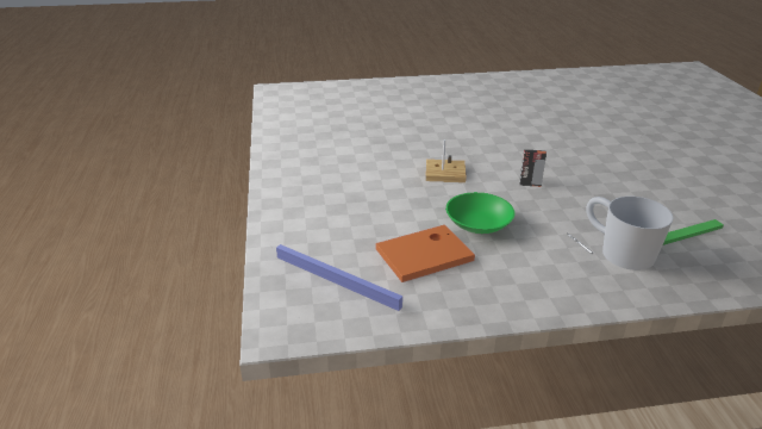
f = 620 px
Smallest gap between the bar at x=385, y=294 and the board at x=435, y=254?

4.2 cm

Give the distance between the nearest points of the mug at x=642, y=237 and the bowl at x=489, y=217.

10.6 cm

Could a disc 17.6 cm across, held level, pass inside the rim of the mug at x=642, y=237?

no

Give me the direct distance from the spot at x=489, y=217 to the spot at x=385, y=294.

26.2 cm

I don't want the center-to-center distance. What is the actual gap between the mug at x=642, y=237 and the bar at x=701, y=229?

1.3 cm

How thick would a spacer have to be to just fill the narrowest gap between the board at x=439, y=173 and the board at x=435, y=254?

14.9 cm

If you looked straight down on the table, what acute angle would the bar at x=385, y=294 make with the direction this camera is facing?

57°

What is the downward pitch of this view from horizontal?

33°

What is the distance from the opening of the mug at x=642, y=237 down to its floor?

6.9 cm

